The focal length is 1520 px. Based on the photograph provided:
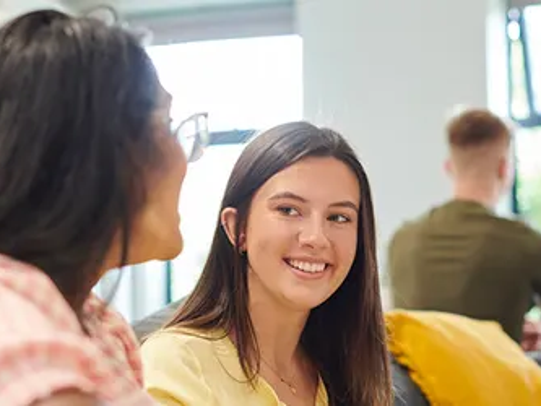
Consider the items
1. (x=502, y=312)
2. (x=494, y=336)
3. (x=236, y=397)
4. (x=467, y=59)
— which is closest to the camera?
(x=236, y=397)

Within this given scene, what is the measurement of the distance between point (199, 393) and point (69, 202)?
34.8 inches

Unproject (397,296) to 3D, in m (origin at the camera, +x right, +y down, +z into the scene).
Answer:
(0.31, 0.23, 3.74)

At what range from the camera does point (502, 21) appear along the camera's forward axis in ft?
21.8

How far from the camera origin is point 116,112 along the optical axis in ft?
2.42

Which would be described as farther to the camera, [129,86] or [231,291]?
[231,291]

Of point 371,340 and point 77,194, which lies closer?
point 77,194

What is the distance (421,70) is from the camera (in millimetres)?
6371

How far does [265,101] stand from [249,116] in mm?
237

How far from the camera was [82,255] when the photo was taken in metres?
0.73

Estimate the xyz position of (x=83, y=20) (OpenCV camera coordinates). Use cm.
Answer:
(-9, -9, 76)

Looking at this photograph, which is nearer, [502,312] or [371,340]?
[371,340]

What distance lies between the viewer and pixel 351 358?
1790 mm

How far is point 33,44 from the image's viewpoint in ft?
2.42

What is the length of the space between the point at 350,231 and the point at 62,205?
3.42 ft

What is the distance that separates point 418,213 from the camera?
637cm

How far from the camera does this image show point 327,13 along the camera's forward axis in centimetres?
658

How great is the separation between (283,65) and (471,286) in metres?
3.62

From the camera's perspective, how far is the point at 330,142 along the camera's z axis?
179 centimetres

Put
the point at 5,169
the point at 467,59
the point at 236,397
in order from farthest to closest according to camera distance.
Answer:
the point at 467,59, the point at 236,397, the point at 5,169

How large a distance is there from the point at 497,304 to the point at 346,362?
171 cm

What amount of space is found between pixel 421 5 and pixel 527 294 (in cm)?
310

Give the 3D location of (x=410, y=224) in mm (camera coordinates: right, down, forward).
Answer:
(331, 52, 3649)
